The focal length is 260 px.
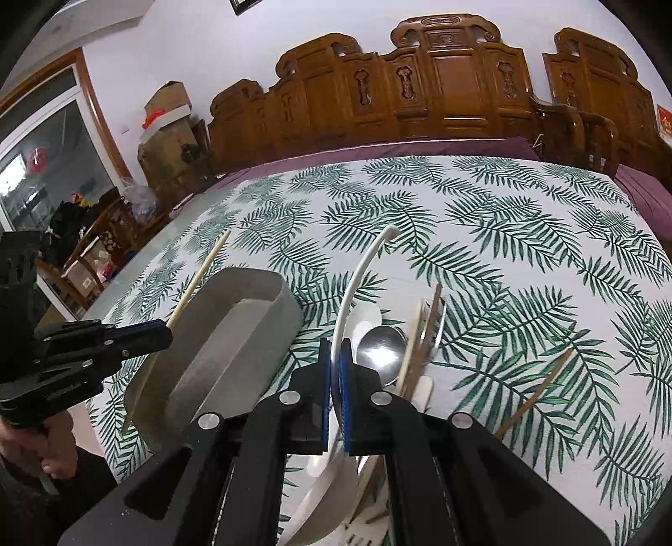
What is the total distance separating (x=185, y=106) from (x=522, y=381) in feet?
7.788

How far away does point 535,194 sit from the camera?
315 mm

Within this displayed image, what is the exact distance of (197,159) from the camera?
1.597 metres

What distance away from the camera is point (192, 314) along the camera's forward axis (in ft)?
0.889

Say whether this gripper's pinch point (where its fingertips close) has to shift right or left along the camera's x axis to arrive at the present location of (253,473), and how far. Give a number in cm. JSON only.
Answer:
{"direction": "left", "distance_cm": 2.0}

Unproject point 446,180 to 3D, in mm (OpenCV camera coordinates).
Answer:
(203, -187, 412)

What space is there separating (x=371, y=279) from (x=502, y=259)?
154 millimetres

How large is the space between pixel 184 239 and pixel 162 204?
135.3cm

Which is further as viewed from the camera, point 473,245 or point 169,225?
point 169,225

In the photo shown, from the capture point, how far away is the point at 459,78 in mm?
767

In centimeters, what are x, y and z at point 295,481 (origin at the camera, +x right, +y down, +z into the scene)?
(-2.9, 14.8, 15.1)

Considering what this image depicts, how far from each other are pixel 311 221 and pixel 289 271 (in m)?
0.126

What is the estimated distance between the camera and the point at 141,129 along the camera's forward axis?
1490 mm

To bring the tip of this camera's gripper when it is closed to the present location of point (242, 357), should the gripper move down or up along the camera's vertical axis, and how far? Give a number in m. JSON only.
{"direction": "down", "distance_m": 0.023}

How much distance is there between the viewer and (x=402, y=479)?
0.152ft

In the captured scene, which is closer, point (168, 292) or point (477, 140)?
point (168, 292)

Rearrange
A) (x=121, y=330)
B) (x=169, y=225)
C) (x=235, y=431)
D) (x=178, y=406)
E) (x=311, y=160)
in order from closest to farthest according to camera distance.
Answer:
(x=235, y=431) → (x=121, y=330) → (x=178, y=406) → (x=169, y=225) → (x=311, y=160)

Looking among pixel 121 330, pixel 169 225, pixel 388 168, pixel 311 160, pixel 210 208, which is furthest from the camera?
pixel 311 160

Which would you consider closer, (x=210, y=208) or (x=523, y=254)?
(x=523, y=254)

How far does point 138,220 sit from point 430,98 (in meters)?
1.950

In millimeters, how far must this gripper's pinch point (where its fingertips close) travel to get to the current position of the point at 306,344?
124

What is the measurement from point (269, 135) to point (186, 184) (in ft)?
2.430

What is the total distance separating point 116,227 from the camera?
108.0 cm

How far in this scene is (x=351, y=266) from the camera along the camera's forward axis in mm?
313

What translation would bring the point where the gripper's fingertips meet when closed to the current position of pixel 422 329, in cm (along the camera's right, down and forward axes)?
(7.1, 0.2, 7.3)

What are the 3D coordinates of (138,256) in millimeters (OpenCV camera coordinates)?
(-662, -90, 689)

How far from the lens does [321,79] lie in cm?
106.0
